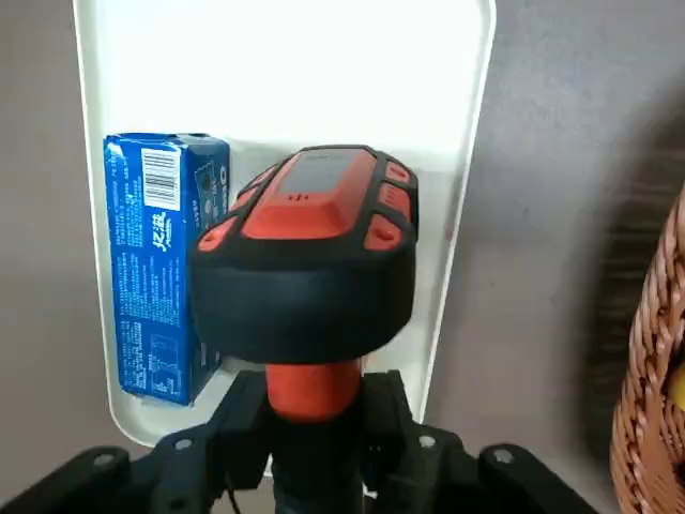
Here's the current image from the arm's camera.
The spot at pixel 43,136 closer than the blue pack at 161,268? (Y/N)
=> N
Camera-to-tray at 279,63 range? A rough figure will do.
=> 10 inches
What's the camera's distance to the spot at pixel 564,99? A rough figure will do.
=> 9 inches
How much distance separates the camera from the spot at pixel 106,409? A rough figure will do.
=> 15 inches
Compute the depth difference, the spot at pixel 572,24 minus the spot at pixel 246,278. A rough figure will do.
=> 6 inches
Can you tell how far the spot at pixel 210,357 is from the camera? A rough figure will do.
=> 12 inches
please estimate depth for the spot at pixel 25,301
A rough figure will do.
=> 14 inches
